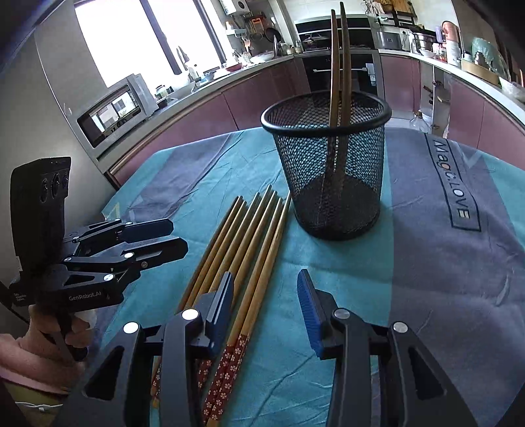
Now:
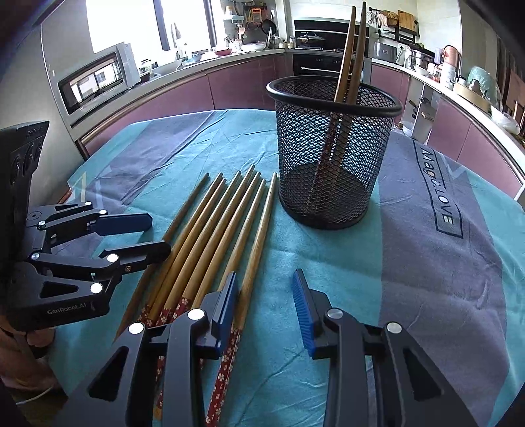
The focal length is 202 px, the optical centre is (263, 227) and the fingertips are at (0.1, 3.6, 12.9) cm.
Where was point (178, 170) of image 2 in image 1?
[204, 196]
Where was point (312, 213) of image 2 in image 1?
[323, 226]
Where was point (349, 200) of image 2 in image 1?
[357, 210]
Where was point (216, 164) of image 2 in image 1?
[237, 187]
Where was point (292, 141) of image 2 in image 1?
[296, 164]
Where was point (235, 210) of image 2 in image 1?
[255, 229]
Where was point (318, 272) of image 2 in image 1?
[330, 282]
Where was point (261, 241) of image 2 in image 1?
[274, 255]
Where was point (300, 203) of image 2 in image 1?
[311, 219]
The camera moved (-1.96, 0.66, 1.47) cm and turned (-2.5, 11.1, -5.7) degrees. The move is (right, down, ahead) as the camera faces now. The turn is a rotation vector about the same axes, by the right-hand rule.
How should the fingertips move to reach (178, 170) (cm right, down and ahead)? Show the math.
Same point in image 1: (204, 196)
Lens distortion: too large to triangulate
Depth ~ 21.8 cm
Right of the camera ~ -10.1 cm
Down from the camera ~ -6.7 cm
Offset = (right, down, depth) - fingertips = (-10.1, -6.7, 21.8) - (0.1, 3.6, 12.9) = (-10.2, -10.3, 8.9) cm
Between the fingers? no
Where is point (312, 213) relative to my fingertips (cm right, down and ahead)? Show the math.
Same point in image 1: (323, 226)
Lens distortion: small
With the camera's turn undone = (323, 226) rotated by (2.5, -11.1, 5.7) degrees = (283, 221)
Parallax in x = 283 - 312 = -29 px
Pixels from centre = 283 - 263 = 20 px
Depth = (focal length * move right - pixels from centre * move ahead) / parallax = (202 * (-1.96) - 20 * 1.47) / (-29) = (-395.92 - 29.4) / (-29) = -425.32 / (-29) = 14.7 cm
Right of the camera = (x - centre x) * depth / focal length = (312 - 263) * 14.7 / 202 = 3.6 cm
Down from the camera = (y - centre y) * depth / focal length = (213 - 227) * 14.7 / 202 = -1.0 cm
Offset = (right, down, depth) - fingertips = (3.6, -1.0, 14.7) - (0.1, 3.6, 12.9) = (3.5, -4.6, 1.8) cm
Between the fingers? no
